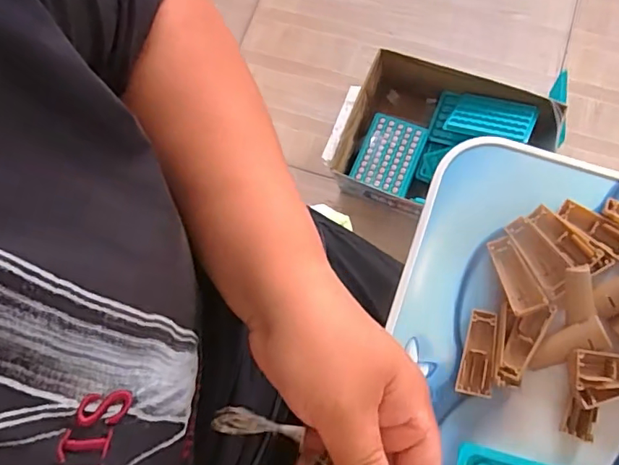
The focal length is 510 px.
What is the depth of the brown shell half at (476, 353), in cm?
31.5
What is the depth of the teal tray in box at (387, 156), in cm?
83.1
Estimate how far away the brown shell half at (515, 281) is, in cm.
32.2
